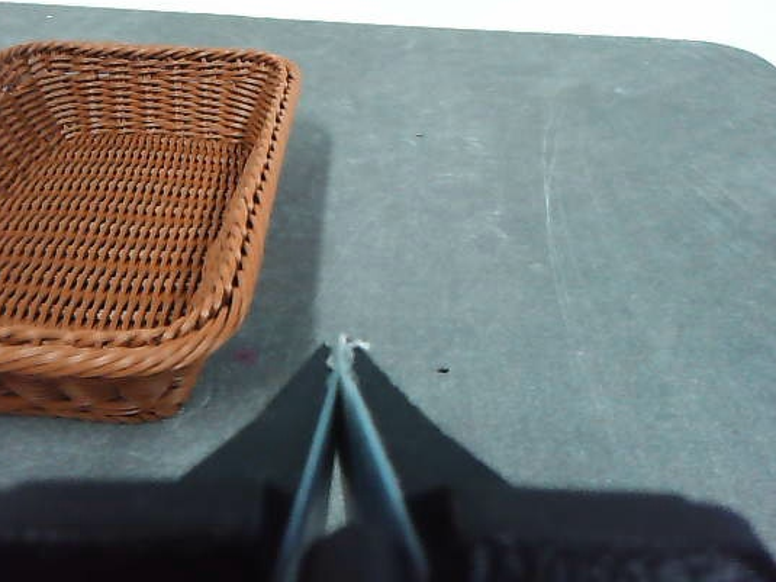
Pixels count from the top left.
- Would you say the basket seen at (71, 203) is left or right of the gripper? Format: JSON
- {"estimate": "left"}
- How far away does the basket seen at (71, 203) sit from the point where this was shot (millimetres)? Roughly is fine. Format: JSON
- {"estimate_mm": 369}
